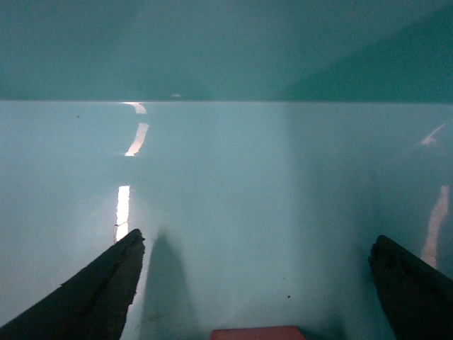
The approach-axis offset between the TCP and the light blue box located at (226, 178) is 0.023 m.
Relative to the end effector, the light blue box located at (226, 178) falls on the left.
